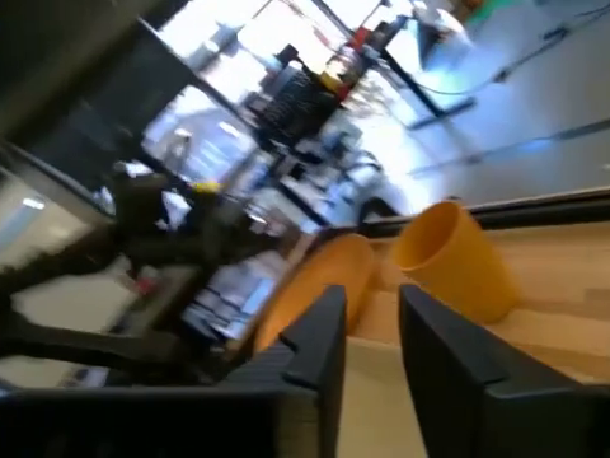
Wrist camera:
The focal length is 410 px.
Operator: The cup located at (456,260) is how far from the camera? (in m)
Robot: 0.32
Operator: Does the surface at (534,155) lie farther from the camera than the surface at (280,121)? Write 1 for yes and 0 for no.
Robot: 0
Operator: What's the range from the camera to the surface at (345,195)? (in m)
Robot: 3.72
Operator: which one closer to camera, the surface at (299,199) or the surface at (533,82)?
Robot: surface at (533,82)
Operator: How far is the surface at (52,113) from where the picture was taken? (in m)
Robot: 3.26
